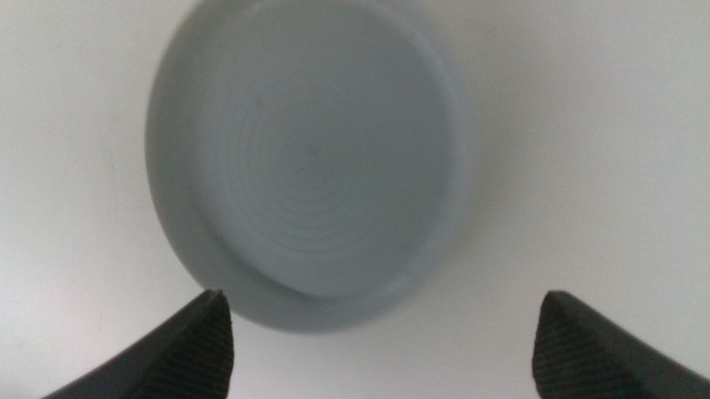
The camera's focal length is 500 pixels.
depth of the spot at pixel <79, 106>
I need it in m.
Looks like 0.323 m.
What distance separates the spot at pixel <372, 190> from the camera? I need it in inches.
10.3 in or so.
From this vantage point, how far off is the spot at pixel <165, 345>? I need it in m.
Depth: 0.090 m.
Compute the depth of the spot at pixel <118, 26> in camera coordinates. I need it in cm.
Close to 30.4 cm.
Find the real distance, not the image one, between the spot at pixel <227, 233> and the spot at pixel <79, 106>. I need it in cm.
13.2 cm
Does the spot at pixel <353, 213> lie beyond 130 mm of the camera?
Yes
